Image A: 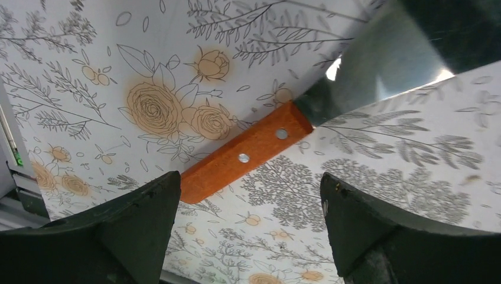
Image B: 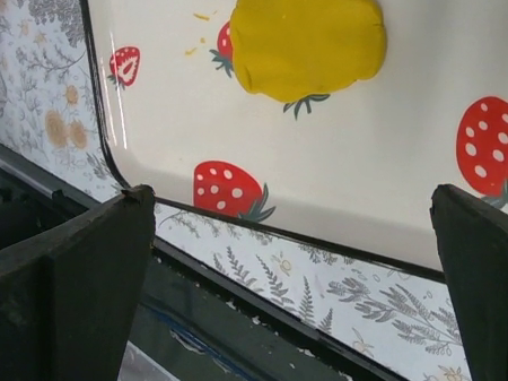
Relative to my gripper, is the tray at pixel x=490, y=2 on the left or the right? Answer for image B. right
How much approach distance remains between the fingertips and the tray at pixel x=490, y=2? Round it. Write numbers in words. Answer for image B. four inches
